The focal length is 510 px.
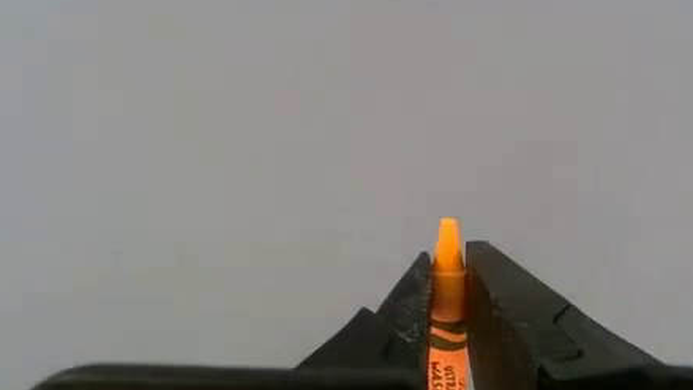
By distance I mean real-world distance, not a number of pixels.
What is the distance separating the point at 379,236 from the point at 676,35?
0.144 m

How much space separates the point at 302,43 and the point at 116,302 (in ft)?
0.394

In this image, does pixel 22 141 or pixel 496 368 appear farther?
pixel 22 141

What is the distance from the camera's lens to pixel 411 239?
18.7 centimetres

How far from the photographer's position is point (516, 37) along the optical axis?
19.9cm

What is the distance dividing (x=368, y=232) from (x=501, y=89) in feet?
0.251

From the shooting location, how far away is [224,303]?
188 millimetres

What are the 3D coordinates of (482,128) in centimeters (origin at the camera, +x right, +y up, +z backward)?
(5.3, 2.6, -19.3)

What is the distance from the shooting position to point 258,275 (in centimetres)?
18.9

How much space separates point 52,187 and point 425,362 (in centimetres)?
18.6

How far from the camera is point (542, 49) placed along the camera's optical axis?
0.197m

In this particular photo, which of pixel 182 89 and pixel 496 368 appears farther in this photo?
pixel 182 89

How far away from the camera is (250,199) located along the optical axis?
195 mm

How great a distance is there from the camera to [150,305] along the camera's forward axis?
19.0 cm

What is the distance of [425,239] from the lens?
0.187m

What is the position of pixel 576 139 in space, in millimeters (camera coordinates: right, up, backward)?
(89, 21, -190)

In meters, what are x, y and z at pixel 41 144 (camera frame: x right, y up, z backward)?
(-0.118, 0.020, -0.205)

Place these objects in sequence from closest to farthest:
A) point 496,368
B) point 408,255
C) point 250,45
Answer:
1. point 496,368
2. point 408,255
3. point 250,45

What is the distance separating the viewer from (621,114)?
0.624ft

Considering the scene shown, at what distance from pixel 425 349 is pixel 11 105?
8.28 inches

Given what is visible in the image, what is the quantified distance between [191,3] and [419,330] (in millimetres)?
189

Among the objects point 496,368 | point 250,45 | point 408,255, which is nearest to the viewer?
point 496,368

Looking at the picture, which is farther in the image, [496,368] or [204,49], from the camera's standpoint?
[204,49]
